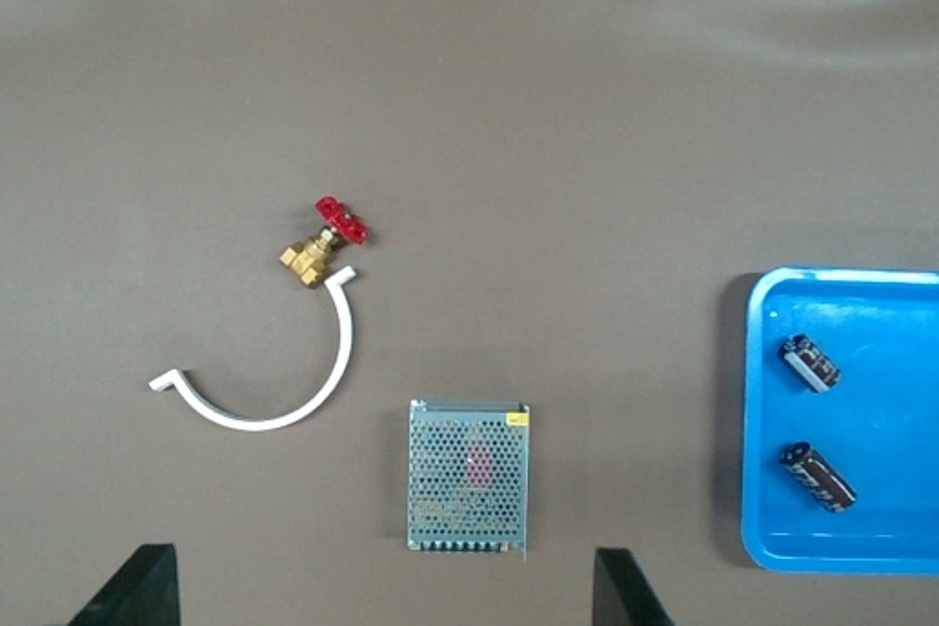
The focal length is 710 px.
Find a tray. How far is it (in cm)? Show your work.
Location: (899, 430)
Edges: (873, 571), (880, 271)
Span in the image = √((880 − 873)² + (571 − 271)²) = 300 px
Actual span ≈ 26.1 cm
Distance from the camera = focal length × actual span / span in the image = 710 × 26.1 / 300 = 61.8 cm
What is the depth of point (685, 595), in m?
0.63
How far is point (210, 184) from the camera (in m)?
0.62
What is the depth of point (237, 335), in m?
0.62
